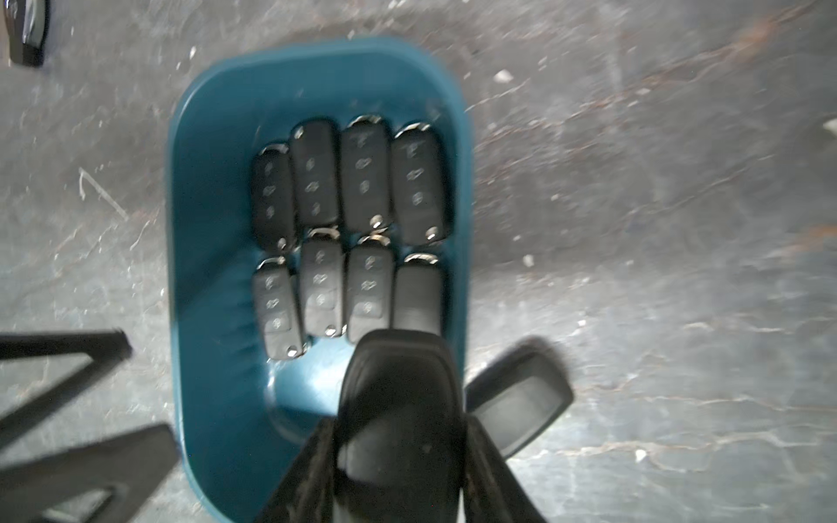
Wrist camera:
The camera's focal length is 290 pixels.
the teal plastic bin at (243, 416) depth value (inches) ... 8.4
